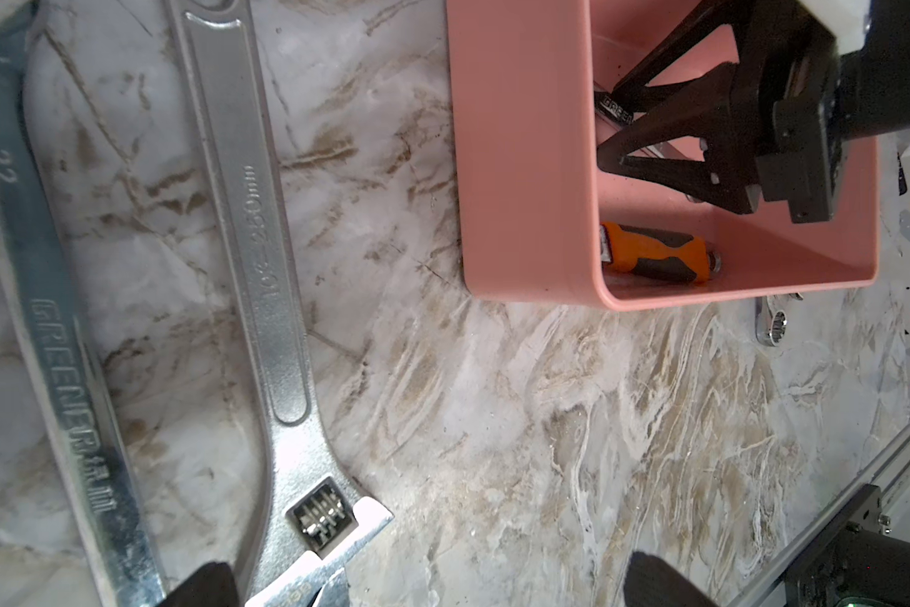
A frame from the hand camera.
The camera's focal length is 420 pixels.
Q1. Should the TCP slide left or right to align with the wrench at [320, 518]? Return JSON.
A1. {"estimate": "left"}

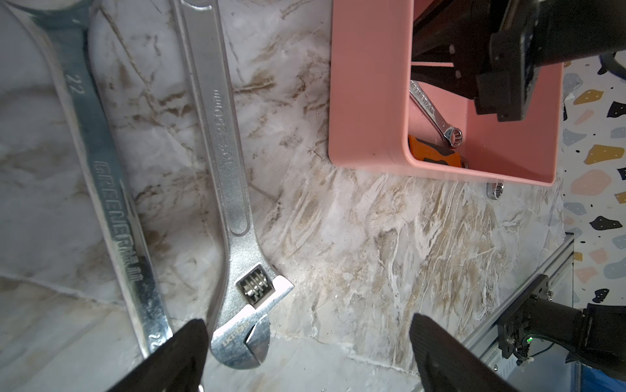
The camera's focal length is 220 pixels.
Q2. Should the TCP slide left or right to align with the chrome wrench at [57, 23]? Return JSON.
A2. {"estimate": "left"}

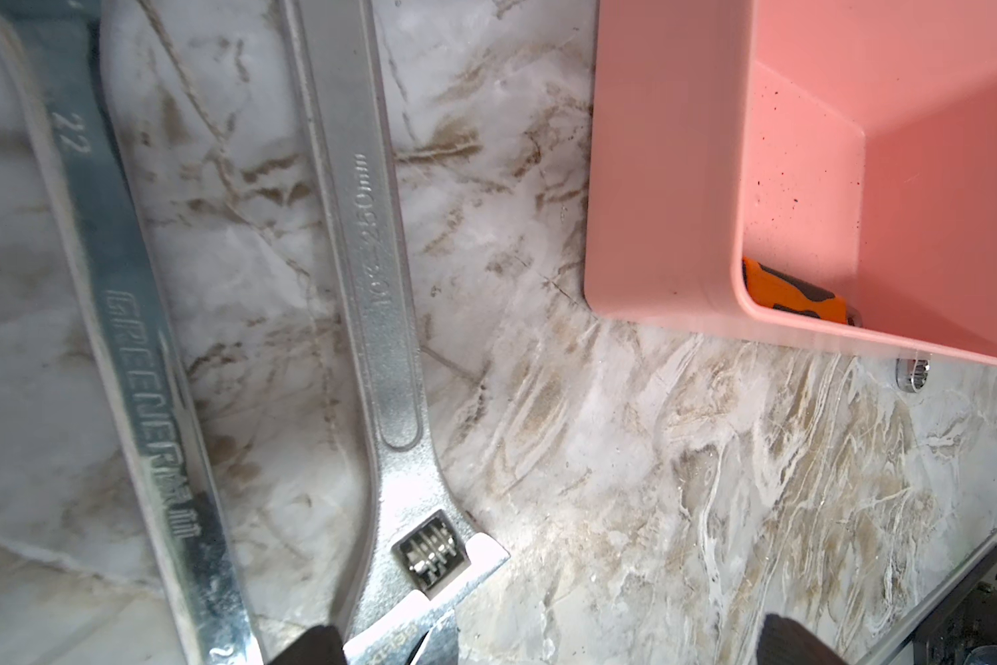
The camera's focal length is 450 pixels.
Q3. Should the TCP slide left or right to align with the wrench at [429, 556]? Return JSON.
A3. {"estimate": "left"}

